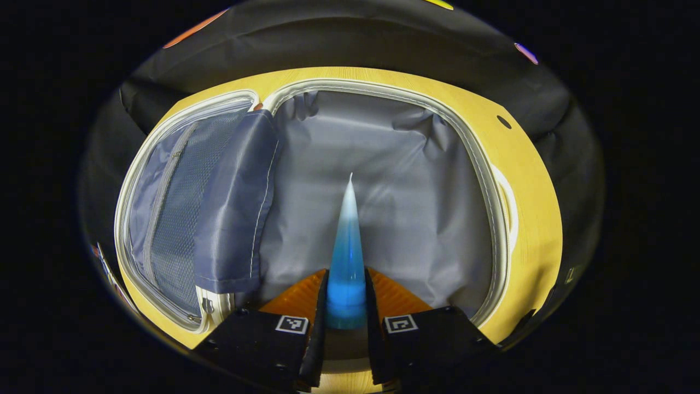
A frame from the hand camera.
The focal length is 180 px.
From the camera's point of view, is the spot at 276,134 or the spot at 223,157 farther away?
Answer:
spot at 276,134
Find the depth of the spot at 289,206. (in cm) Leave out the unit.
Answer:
15
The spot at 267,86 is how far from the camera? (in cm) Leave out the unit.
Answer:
23
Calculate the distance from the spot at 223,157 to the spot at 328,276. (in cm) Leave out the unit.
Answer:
13
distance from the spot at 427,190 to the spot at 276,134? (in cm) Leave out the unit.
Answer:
16
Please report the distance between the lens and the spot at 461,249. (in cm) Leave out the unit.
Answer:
13
